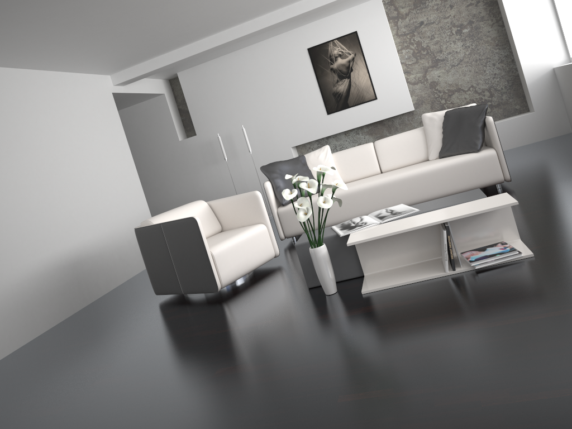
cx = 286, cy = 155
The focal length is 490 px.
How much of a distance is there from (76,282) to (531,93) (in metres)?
5.89

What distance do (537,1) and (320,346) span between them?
5.74 m

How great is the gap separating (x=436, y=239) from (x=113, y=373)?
82.3 inches

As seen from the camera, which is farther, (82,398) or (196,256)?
(196,256)

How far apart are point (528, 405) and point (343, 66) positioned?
5.84 meters

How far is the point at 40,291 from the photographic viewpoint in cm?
448

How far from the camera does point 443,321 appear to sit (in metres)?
2.25

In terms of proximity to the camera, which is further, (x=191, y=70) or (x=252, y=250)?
(x=191, y=70)

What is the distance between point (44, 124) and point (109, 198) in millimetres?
1136

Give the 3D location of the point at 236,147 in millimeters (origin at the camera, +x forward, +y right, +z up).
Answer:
(7558, -768, 119)

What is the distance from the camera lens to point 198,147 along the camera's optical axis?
7.72m

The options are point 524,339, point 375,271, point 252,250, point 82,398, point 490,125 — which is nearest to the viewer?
point 524,339

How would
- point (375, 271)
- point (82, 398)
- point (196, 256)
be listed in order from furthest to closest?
point (196, 256) → point (375, 271) → point (82, 398)

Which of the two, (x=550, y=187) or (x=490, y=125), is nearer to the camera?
(x=550, y=187)

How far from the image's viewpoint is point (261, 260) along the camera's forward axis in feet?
13.4

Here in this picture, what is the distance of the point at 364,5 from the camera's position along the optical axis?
684 centimetres

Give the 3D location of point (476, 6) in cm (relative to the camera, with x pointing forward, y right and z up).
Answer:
(673, 261, 204)

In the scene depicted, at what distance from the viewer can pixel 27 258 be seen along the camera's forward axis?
4.45 m

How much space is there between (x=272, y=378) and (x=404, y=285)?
1.01 m

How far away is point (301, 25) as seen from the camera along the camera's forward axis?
707cm

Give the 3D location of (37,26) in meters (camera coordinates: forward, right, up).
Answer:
(4.05, -2.04, 1.06)

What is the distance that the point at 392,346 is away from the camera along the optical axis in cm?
216

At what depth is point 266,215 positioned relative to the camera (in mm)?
4250
